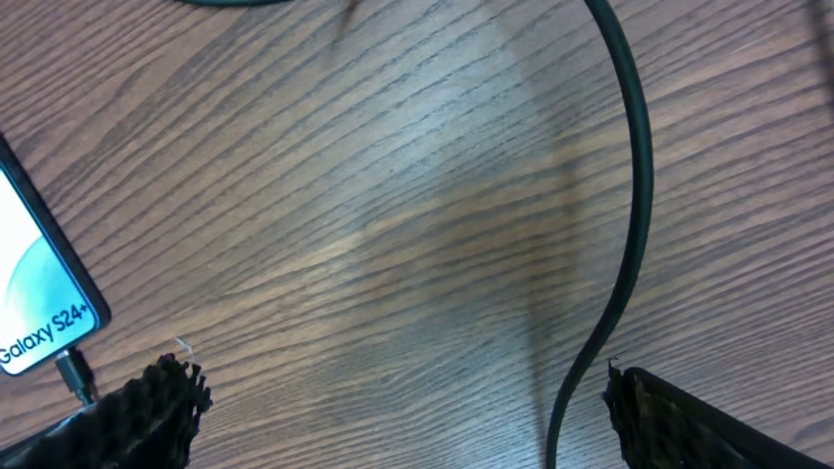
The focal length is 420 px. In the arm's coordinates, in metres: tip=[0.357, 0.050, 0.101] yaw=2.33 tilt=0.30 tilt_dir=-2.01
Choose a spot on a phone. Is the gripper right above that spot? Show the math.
Phone: at (54, 306)
Where the gripper would land: (440, 271)
Gap right in the picture ≈ -0.209 m
Gap up in the picture ≈ -0.026 m
Picture right, in the arm's axes = (cos(yaw), sin(yaw)) = (cos(2.33), sin(2.33)) = (-0.688, 0.725)
Picture up, in the arm's axes = (-sin(yaw), cos(yaw)) = (-0.725, -0.688)
Move = gap right × picture right + gap up × picture up = -0.209 × (-0.688, 0.725) + (-0.026) × (-0.725, -0.688) = (0.163, -0.134) m
New position = tip + move = (0.357, 0.050) + (0.163, -0.134) = (0.520, -0.084) m
Distance to move = √(0.163² + (-0.134)²) = 0.211 m
Lined up (within 0.02 m)? 0.211 ≥ 0.02, so no
